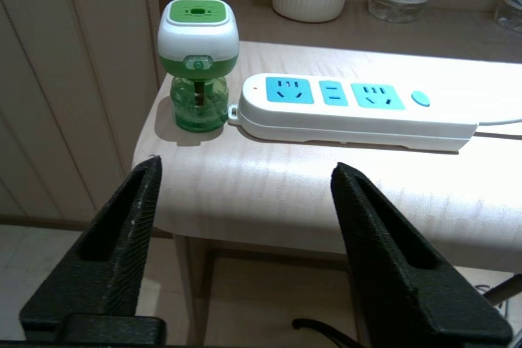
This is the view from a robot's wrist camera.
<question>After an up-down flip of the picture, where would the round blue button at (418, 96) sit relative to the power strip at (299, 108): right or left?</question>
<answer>Right</answer>
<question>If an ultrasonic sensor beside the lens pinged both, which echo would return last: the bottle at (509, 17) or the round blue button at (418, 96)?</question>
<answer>The bottle</answer>
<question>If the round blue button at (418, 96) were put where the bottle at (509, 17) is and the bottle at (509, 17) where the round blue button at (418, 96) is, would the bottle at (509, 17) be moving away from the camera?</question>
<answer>No</answer>
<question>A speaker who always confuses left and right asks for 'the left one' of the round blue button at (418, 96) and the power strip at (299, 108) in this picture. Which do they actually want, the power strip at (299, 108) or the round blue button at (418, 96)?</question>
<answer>The round blue button</answer>
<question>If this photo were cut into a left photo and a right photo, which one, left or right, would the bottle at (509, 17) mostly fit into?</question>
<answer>Right</answer>
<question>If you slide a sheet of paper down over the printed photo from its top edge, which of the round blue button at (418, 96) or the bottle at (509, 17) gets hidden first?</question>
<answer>The bottle</answer>
